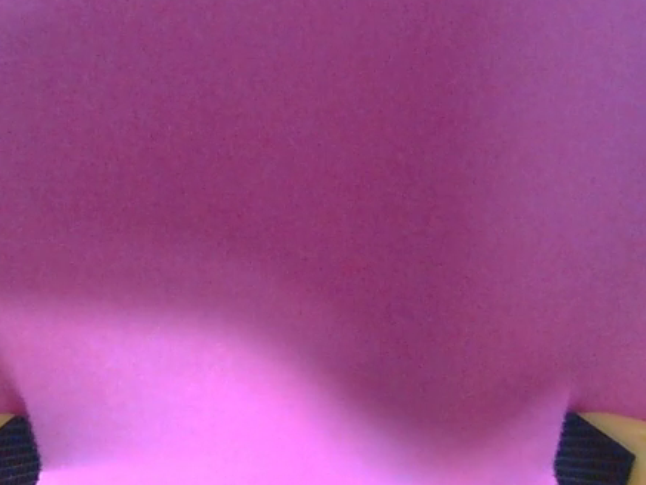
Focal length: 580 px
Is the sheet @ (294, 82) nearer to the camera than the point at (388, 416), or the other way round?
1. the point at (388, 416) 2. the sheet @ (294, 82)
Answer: 2
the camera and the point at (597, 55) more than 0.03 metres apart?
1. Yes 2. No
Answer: 1
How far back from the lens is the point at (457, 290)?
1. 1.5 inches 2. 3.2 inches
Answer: 2
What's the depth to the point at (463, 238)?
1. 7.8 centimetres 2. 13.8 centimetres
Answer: 1
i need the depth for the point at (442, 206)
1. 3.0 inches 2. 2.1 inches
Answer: 1
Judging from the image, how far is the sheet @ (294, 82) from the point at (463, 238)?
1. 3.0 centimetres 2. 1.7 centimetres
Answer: 1
